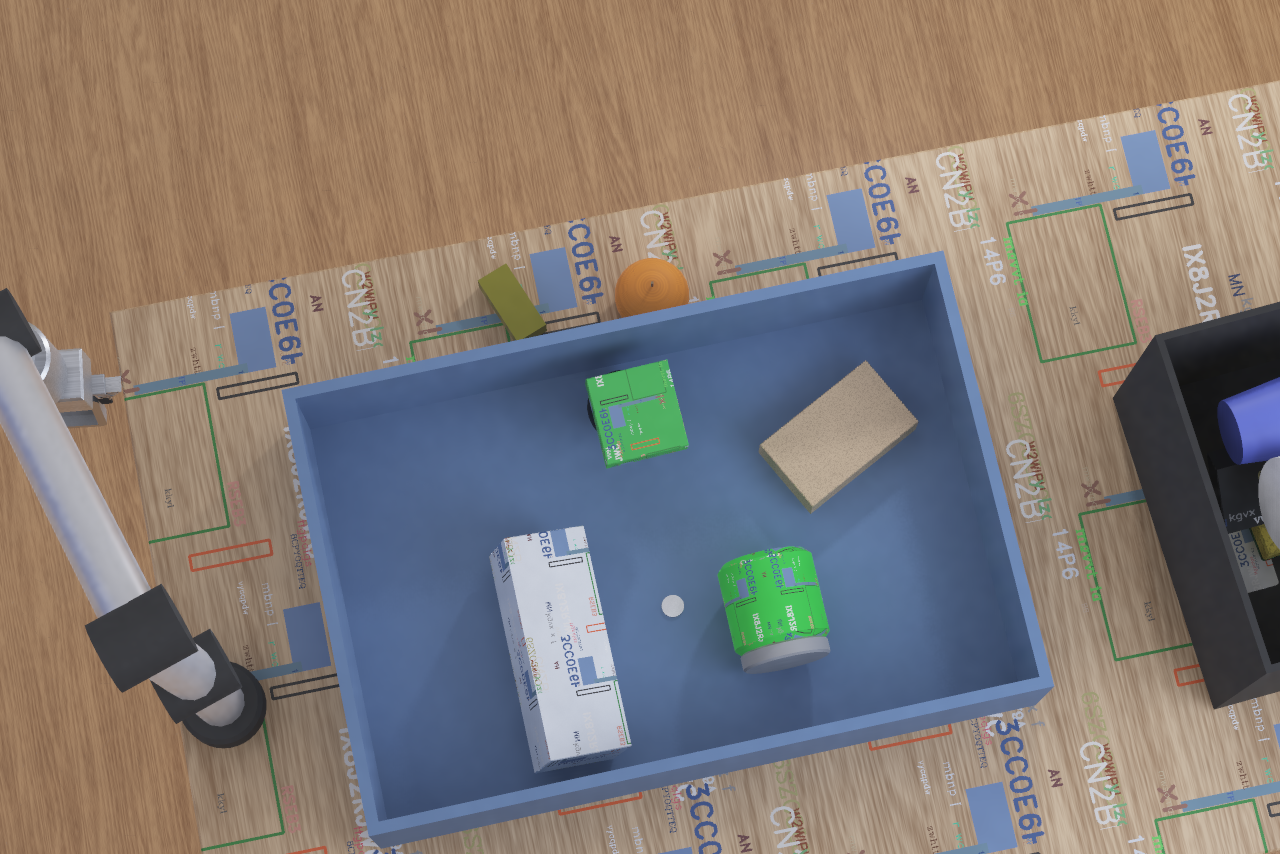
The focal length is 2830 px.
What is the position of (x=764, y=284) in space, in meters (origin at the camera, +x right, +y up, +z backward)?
(0.116, 0.133, -2.641)

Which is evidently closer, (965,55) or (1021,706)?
(1021,706)

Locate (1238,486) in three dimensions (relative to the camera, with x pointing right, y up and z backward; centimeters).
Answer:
(52.2, -5.2, -246.8)

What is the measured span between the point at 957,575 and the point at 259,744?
0.648 metres

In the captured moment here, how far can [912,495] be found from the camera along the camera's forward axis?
8.501 feet

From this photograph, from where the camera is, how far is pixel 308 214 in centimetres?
348.0

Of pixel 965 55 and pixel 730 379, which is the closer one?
pixel 730 379

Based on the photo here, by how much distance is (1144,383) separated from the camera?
8.144 feet

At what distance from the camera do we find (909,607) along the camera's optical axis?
2567mm

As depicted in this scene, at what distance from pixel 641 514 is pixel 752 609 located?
0.531ft

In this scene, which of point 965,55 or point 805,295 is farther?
point 965,55

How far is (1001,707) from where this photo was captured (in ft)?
8.222

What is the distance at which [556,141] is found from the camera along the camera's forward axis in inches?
137.89

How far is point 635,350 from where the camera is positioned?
8.482ft

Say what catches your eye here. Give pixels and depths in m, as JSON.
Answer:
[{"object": "coin", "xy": [672, 606], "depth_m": 2.565}]

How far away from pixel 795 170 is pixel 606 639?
3.742 ft

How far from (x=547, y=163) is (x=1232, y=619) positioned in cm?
135.0

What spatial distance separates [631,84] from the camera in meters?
3.520
